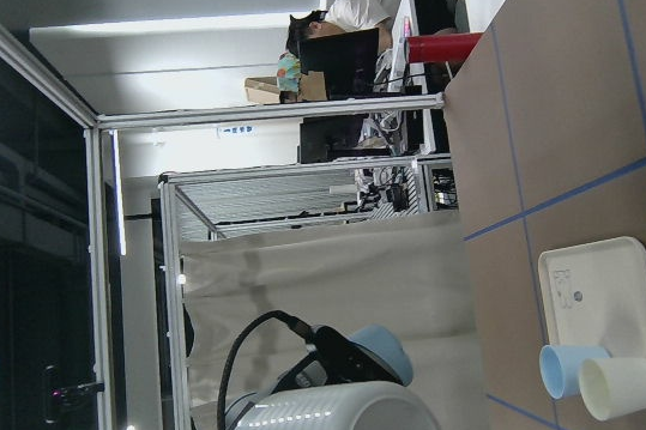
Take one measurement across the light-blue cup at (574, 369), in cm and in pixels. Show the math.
True size ≈ 6.6 cm
Opposite edges: (574, 346), (574, 394)
Apparent size = 394 - 346 = 48 px
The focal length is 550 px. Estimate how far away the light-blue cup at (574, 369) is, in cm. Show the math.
Distance from the camera = focal length * true size / apparent size = 550 * 6.6 / 48 = 75.6 cm
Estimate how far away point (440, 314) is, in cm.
199.6
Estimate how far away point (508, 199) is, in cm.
113.2
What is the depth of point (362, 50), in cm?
220.4
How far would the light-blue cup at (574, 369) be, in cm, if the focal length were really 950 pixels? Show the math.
Distance from the camera = focal length * true size / apparent size = 950 * 6.6 / 48 = 130.6 cm
